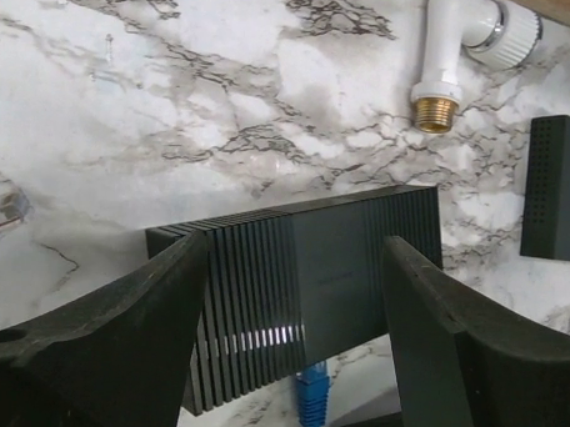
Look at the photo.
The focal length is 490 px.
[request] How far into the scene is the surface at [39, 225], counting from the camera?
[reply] It's roughly 17.1 cm from the lens.
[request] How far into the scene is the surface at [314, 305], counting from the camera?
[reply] It's roughly 20.4 cm from the lens.
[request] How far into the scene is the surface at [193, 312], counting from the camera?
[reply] It's roughly 13.5 cm from the lens.
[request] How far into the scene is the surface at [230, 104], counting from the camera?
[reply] It's roughly 20.8 cm from the lens.
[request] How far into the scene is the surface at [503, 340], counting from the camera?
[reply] It's roughly 7.2 cm from the lens.
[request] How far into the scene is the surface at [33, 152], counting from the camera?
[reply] It's roughly 16.9 cm from the lens.
